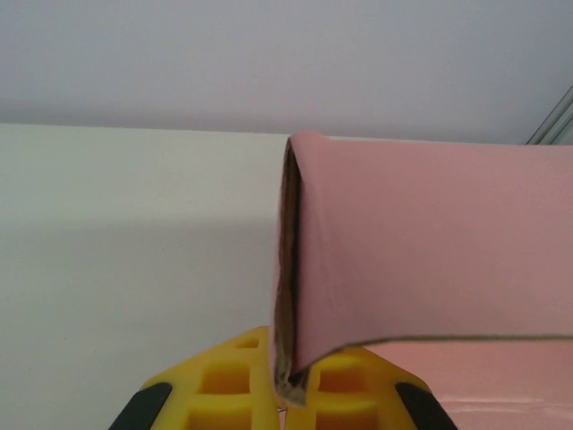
- depth excess of pixel (567, 88) over pixel (551, 32): 10 cm
- viewer distance to pixel (104, 231): 33 cm
- pixel (101, 242) distance from lens: 32 cm
- straight-line distance pixel (104, 231) to pixel (145, 218): 4 cm
